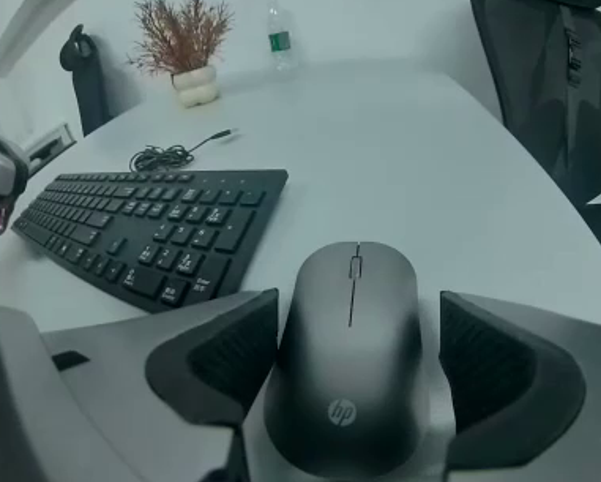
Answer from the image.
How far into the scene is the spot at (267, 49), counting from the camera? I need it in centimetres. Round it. 65
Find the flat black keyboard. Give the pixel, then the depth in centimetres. (150, 223), 18 cm
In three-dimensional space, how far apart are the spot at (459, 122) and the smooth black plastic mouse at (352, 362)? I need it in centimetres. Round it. 29
